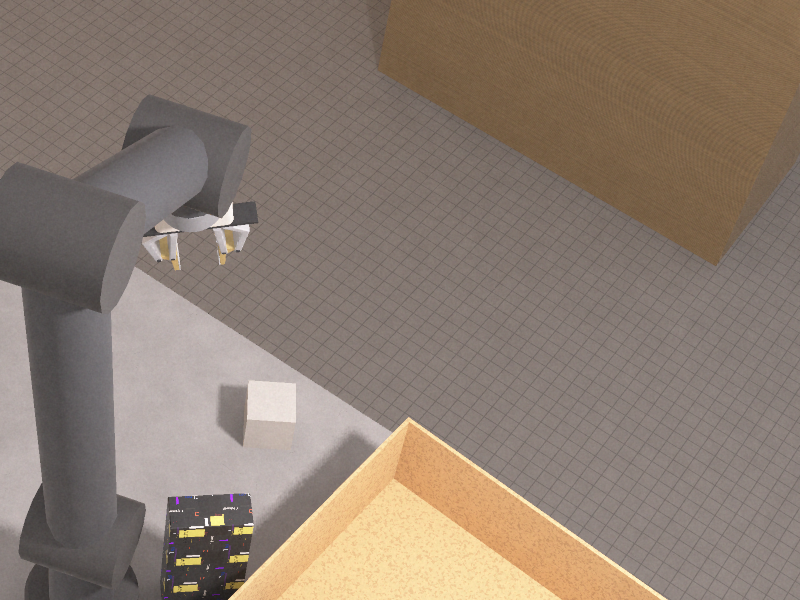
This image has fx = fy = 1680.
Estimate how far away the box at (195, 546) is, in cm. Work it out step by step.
Actual span ≈ 9.0 cm
Endpoints: (163, 546), (249, 546)
Span in pixels = 249 − 163 = 86 px
Depth = focal length × actual span ÷ span in pixels = 1680 × 9.0 ÷ 86 = 175.8 cm
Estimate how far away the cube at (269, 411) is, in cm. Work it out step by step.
Actual span ≈ 7.9 cm
Endpoints: (267, 448), (272, 382)
Span in pixels = √((272 − 267)² + (448 − 382)²) = 66 px
Depth = focal length × actual span ÷ span in pixels = 1680 × 7.9 ÷ 66 = 201.1 cm
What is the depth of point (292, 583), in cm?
188.9
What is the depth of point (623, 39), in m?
3.339
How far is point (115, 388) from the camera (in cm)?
202.6
